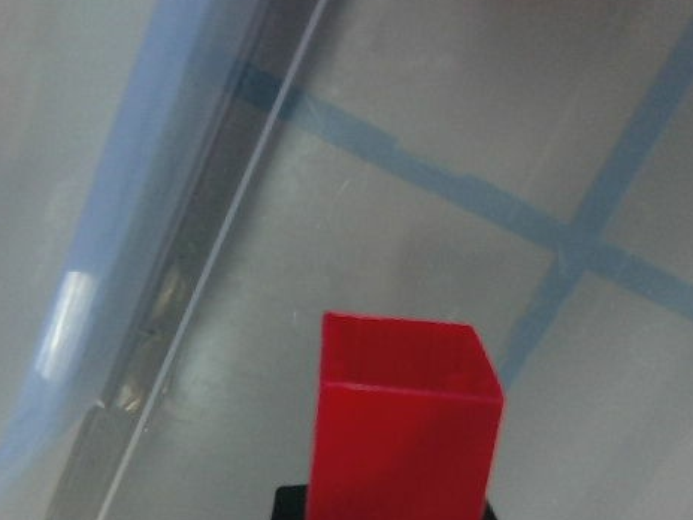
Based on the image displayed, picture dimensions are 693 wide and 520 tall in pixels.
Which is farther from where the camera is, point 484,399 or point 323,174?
point 323,174

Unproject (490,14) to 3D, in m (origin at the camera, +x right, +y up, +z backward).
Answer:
(0.039, 0.067, -0.192)

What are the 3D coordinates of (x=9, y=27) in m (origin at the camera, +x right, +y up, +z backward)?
(-0.045, 0.031, -0.092)

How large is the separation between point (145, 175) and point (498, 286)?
0.356 feet

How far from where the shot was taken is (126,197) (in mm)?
170

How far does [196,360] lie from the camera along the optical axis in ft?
0.723

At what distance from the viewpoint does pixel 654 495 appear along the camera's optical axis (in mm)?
231

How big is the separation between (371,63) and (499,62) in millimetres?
36

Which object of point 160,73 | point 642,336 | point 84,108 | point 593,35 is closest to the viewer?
point 84,108

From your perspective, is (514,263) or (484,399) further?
(514,263)

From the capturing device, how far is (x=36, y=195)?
0.398 feet

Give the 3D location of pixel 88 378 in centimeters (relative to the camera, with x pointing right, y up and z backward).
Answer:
(-8.0, -3.7, -21.3)

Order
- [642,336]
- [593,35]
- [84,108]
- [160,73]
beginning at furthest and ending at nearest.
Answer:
1. [642,336]
2. [593,35]
3. [160,73]
4. [84,108]

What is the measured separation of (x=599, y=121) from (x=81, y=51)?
0.475 feet

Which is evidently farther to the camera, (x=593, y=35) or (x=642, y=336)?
(x=642, y=336)

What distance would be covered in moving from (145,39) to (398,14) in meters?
0.082

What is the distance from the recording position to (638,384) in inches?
8.71

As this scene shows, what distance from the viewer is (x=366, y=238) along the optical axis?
21.0 cm

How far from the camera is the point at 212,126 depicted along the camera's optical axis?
19.9cm

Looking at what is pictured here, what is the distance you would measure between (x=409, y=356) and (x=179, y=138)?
0.308 feet

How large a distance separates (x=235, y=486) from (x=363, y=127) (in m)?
0.127

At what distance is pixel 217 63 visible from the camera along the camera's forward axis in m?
0.186

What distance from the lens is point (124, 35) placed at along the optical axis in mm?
124
